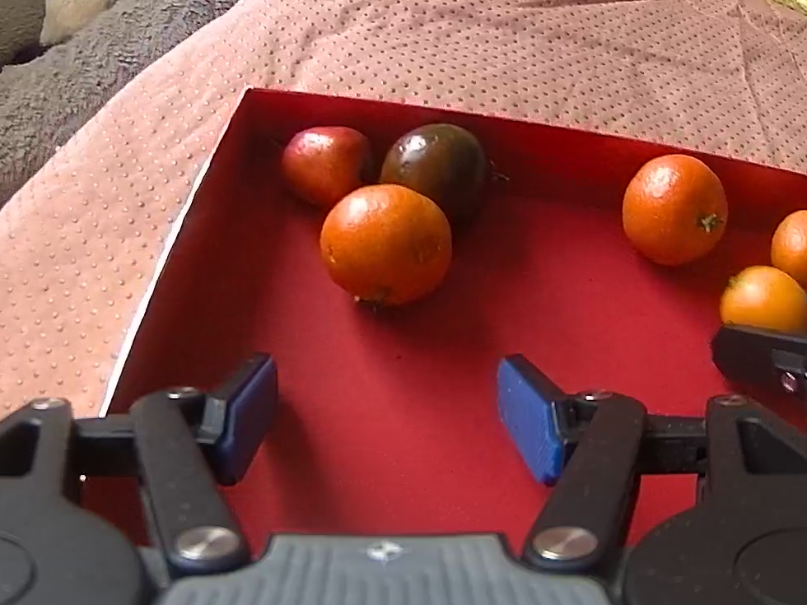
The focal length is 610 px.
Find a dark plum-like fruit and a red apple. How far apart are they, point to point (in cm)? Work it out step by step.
Dark plum-like fruit: at (434, 167), depth: about 19.7 cm
Red apple: at (325, 163), depth: about 20.3 cm
Difference across the image: about 3.6 cm
Depth difference = 20.3 - 19.7 = 0.6 cm
Total distance = sqrt(difference across the image^2 + depth difference^2) = sqrt(3.6^2 + 0.6^2) = 3.6 cm
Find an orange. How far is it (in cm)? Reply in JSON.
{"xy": [384, 244], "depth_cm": 17.0}
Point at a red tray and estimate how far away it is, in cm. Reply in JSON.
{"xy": [181, 281], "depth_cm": 16.8}
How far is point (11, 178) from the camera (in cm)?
54.3
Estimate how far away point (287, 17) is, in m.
0.309
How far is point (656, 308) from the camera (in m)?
0.202
